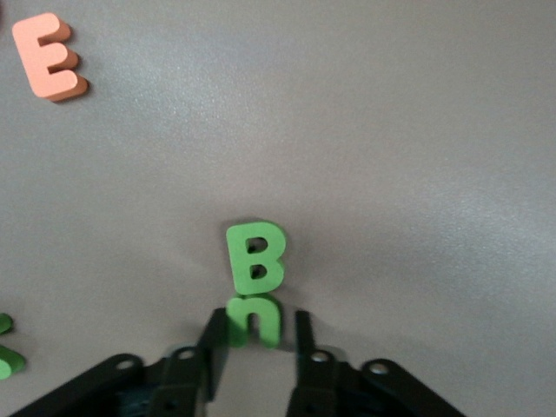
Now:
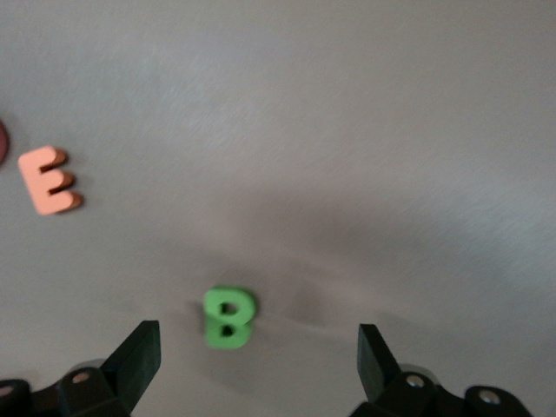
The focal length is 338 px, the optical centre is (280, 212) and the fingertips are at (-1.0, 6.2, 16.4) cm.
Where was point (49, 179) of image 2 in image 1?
[50, 53]
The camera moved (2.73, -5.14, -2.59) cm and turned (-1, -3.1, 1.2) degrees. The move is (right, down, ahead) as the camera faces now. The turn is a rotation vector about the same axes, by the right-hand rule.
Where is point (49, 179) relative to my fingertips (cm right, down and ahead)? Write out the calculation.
Match in image 1: (50, 53)
Lens distortion: small
Corrected for the turn = (50, 53) rotated by (1, 3.1, -1.2) degrees = (71, 56)
Parallax in y = 56 − 179 = -123 px
Pixels from centre = 56 − 212 = -156 px
Depth = (focal length × move down − pixels from centre × move ahead) / parallax = (338 × (-5.14) − (-156) × (-2.59)) / (-123) = (-1737.32 − 404.04) / (-123) = -2141.36 / (-123) = 17.4 cm
Right of the camera = (x − centre x) × depth / focal length = (49 − 280) × 17.4 / 338 = -11.9 cm
Down from the camera = (y − centre y) × depth / focal length = (179 − 212) × 17.4 / 338 = -1.7 cm
From the fingertips = (right, down, depth) − fingertips = (-11.9, -1.7, 17.4) − (-1.0, 6.2, 16.4) = (-10.9, -7.9, 1.0) cm
Would the fingertips close on that exact spot? no
